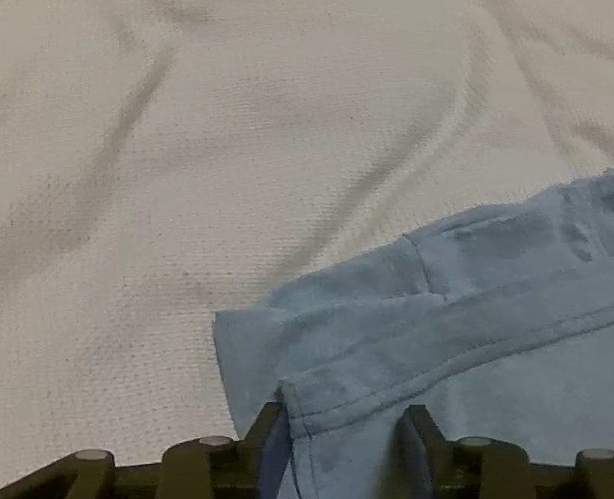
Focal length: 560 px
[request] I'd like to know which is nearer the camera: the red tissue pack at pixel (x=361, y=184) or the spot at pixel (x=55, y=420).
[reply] red tissue pack not found
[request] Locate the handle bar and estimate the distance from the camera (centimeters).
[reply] not in view
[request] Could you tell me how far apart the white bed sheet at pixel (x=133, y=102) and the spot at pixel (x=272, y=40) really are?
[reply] 6.7cm
